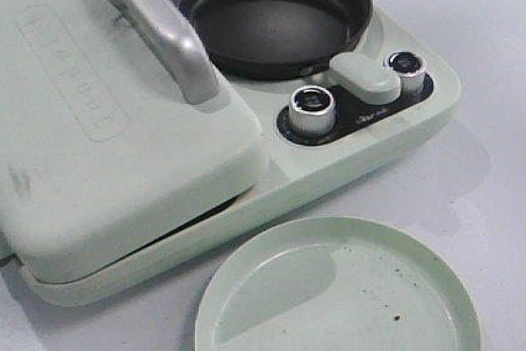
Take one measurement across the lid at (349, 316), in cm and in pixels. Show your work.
Physical size ≈ 18.3 cm
Endpoints: (206, 291), (479, 339)
Apparent size = √((479 - 206)² + (339 - 291)²) = 277 px
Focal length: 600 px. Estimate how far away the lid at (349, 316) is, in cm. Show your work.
Distance = focal length · physical size / apparent size = 600 · 18.3 / 277 = 39.6 cm
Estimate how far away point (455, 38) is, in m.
0.607
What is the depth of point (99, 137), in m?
0.367
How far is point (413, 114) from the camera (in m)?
0.456
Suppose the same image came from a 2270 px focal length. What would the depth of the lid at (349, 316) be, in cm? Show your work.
Distance = focal length · physical size / apparent size = 2270 · 18.3 / 277 = 150.0 cm
